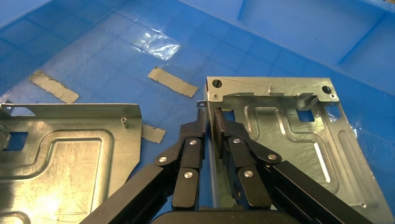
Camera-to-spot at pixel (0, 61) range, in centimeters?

22.6

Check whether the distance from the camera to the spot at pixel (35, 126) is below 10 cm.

no

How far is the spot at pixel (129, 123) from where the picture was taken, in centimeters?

20.2

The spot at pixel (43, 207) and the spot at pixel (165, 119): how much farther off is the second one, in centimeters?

5.7

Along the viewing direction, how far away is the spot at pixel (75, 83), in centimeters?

22.4

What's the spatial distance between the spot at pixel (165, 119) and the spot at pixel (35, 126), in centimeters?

12.2

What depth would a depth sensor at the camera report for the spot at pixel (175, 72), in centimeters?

25.2

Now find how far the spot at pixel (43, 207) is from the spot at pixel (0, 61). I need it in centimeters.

17.9

